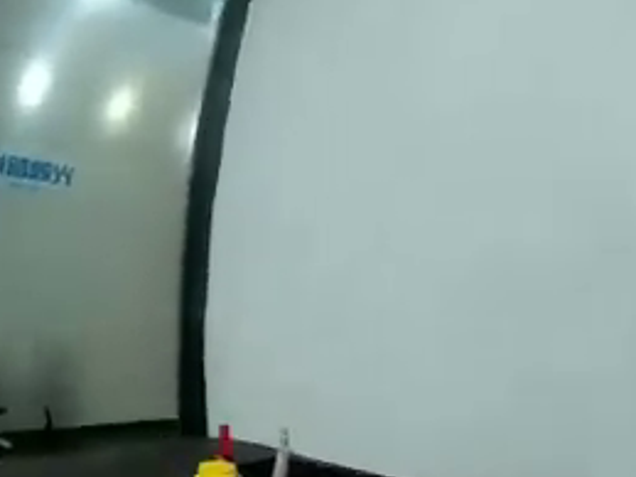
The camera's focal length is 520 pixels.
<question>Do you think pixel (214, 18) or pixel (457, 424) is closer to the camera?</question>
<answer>Closer: pixel (457, 424)</answer>
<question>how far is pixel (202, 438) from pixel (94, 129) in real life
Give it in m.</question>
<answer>My estimate is 0.676 metres.</answer>
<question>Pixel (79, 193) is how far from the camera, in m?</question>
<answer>It's about 0.999 metres away.</answer>
